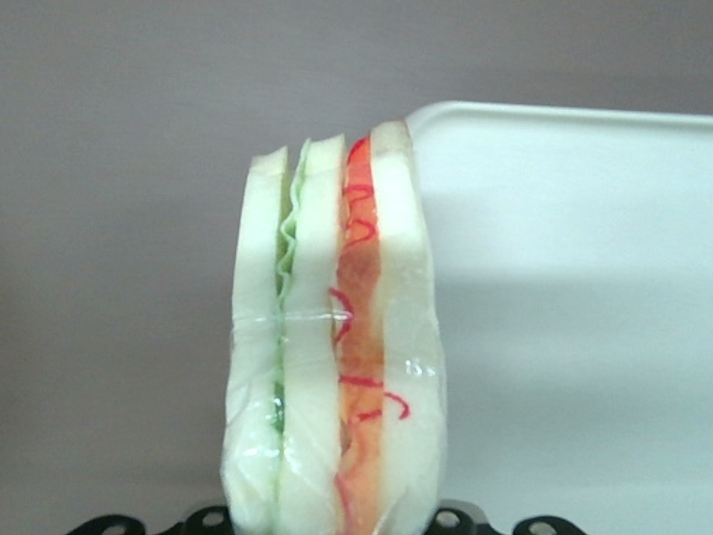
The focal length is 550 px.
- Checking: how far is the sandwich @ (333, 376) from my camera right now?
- 4.6 in.
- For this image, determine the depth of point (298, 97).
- 10.5 in.
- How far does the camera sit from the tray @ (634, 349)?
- 10.5 in.
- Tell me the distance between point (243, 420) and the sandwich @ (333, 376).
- 0.8 in.
